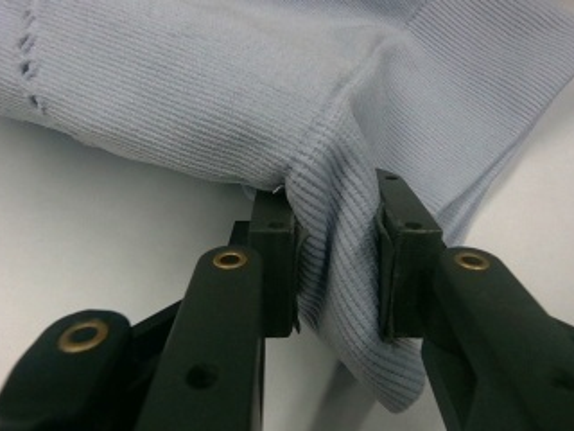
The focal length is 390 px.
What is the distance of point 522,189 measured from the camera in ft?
0.418

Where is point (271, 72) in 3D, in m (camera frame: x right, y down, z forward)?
(-0.003, -0.033, 0.090)

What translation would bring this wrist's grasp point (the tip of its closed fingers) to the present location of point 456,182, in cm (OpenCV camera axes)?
(3.8, -1.2, 0.6)

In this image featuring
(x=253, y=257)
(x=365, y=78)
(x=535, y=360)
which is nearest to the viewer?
(x=535, y=360)

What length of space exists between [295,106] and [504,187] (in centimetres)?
7.9

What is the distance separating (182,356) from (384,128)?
89mm

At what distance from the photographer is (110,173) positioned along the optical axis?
0.468 ft

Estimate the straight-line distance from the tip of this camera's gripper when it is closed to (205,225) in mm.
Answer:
44

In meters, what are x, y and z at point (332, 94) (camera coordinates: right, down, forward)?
(0.011, -0.028, 0.091)

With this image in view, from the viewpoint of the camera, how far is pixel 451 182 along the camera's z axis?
0.117 m

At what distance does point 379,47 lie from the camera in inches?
4.49

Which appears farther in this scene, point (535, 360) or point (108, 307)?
point (108, 307)

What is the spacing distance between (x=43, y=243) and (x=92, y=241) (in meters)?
0.016

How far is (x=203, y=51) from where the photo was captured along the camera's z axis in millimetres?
90

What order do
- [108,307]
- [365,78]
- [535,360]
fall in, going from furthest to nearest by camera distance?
[108,307] > [365,78] > [535,360]

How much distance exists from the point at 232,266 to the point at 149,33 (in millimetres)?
59

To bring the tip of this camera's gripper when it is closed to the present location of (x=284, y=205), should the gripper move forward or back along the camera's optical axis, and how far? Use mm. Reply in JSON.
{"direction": "back", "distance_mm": 20}

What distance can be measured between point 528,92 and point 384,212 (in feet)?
0.282

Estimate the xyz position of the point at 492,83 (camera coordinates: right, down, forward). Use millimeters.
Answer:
(72, -46, 133)

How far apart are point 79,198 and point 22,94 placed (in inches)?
1.94

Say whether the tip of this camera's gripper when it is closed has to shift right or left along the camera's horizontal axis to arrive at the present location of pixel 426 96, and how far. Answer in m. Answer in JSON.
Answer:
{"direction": "right", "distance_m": 0.033}

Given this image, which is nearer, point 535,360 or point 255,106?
point 535,360

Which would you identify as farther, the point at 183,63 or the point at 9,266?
the point at 9,266

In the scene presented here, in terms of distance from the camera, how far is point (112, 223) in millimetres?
132

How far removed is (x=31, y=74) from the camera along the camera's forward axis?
0.309 feet

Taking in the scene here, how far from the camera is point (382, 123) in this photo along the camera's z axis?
4.50 inches

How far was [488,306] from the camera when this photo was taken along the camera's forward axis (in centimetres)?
6.1
